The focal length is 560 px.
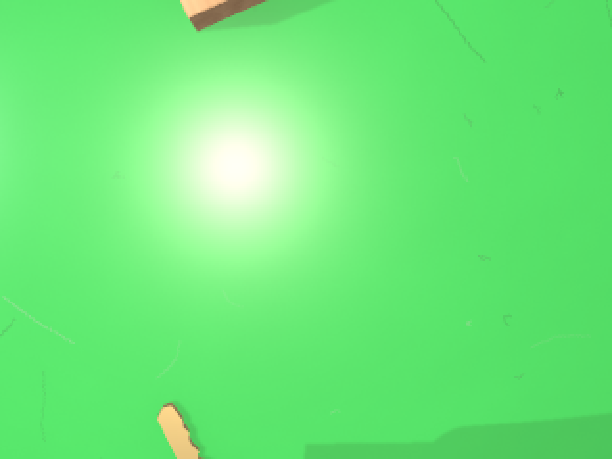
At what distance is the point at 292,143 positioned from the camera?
149mm

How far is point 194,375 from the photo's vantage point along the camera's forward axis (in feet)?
0.527

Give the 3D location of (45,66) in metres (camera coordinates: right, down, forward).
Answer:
(-0.069, -0.045, 0.137)

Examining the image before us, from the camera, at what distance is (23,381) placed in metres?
0.156

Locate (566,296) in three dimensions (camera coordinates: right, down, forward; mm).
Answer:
(85, 20, 168)

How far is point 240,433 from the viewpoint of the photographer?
0.167 meters

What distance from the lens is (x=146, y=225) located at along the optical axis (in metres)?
0.150

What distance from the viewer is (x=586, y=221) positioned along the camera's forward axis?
0.164 metres

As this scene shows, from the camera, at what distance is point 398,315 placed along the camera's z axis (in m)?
0.163

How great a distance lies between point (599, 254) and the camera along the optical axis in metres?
0.167

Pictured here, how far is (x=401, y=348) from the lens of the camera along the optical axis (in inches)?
6.53
